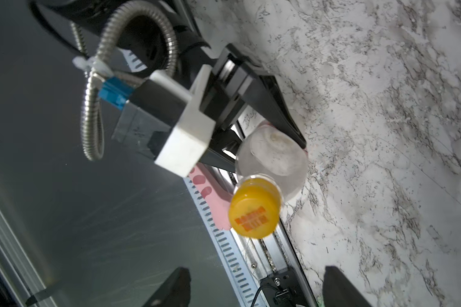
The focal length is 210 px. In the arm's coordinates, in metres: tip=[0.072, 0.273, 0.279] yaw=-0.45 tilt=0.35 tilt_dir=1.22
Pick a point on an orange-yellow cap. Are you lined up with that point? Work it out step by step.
Orange-yellow cap: pixel (256, 202)
Going straight down, the gripper lands at: (266, 176)
Offset right in the image ≈ -0.003 m
Offset up in the image ≈ 0.032 m (measured in the arm's xy plane; from this camera angle, the point appears below the landing spot)
Image right, in the arm's axes = (cos(yaw), sin(yaw)) = (cos(-0.45), sin(-0.45)) = (0.900, -0.435)
Image up, in the arm's axes = (-sin(yaw), cos(yaw)) = (0.435, 0.900)
Move = offset right × image right + offset up × image up = -0.003 × (0.900, -0.435) + 0.032 × (0.435, 0.900) = (0.011, 0.030) m
Goal = tip + move = (0.072, 0.273) + (0.011, 0.030) = (0.083, 0.303) m
Length of the move = √(0.011² + 0.030²) = 0.032 m
Lined up (within 0.02 m)? 0.032 ≥ 0.02, so no
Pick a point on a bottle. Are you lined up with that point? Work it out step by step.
Bottle: pixel (272, 160)
Going straight down, the gripper lands at: (266, 176)
Offset right in the image ≈ 0.006 m
Offset up in the image ≈ 0.046 m
Image right, in the arm's axes = (cos(yaw), sin(yaw)) = (cos(-0.45), sin(-0.45)) = (0.900, -0.435)
Image up, in the arm's axes = (-sin(yaw), cos(yaw)) = (0.435, 0.900)
Move = offset right × image right + offset up × image up = 0.006 × (0.900, -0.435) + 0.046 × (0.435, 0.900) = (0.025, 0.039) m
Goal = tip + move = (0.072, 0.273) + (0.025, 0.039) = (0.097, 0.312) m
Length of the move = √(0.025² + 0.039²) = 0.046 m
Lined up (within 0.02 m)? 0.046 ≥ 0.02, so no
